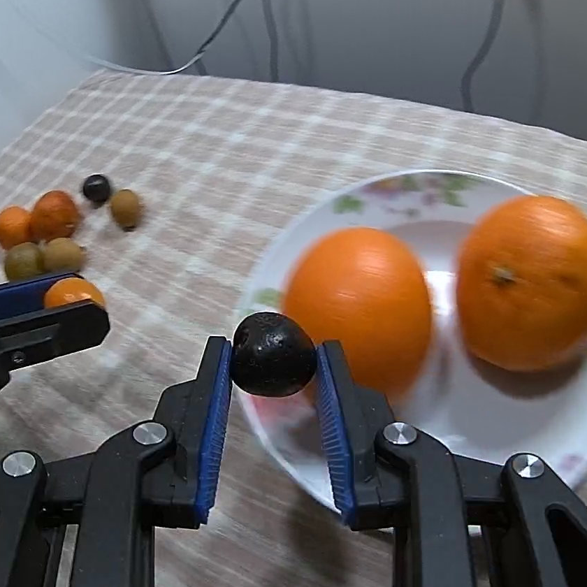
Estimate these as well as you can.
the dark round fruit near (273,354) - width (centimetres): 2
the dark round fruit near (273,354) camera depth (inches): 4
